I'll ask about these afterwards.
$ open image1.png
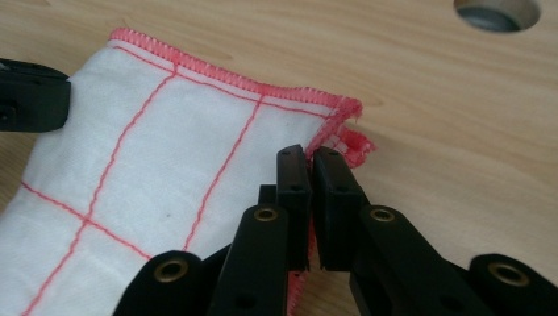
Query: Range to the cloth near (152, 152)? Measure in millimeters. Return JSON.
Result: {"result_mm": 120}
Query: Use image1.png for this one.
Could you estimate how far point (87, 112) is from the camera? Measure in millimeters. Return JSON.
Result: {"result_mm": 123}
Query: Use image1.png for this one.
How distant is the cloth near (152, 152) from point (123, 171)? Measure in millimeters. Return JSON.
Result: {"result_mm": 14}
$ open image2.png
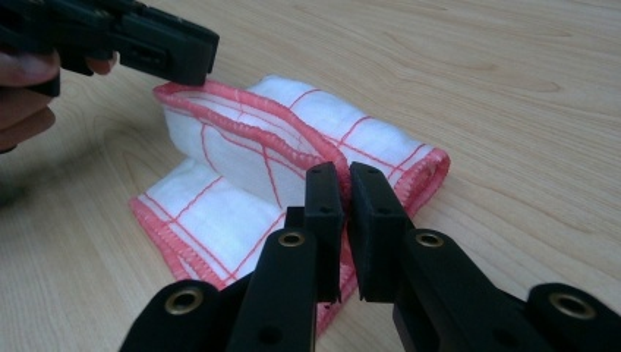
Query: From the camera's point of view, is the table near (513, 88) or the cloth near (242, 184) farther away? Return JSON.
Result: {"result": "table"}
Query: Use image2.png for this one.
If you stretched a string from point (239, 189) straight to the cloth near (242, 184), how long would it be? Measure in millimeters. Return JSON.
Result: {"result_mm": 6}
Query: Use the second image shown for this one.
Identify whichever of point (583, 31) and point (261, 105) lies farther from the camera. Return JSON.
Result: {"result": "point (583, 31)"}
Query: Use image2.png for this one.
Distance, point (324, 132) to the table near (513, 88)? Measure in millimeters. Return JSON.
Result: {"result_mm": 137}
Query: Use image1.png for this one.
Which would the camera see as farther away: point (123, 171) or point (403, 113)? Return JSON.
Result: {"result": "point (403, 113)"}
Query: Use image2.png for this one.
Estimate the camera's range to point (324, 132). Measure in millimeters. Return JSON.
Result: {"result_mm": 173}
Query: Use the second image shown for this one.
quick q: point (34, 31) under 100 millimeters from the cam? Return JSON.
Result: {"result": false}
